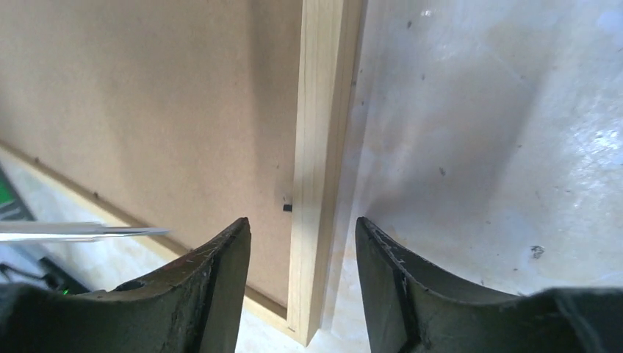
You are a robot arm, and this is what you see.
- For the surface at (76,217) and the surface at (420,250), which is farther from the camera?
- the surface at (76,217)
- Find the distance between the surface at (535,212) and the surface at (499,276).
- 3.3 centimeters
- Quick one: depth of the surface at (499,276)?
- 12.8 centimeters
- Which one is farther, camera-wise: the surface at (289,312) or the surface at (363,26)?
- the surface at (289,312)
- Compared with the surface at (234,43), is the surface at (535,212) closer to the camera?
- yes
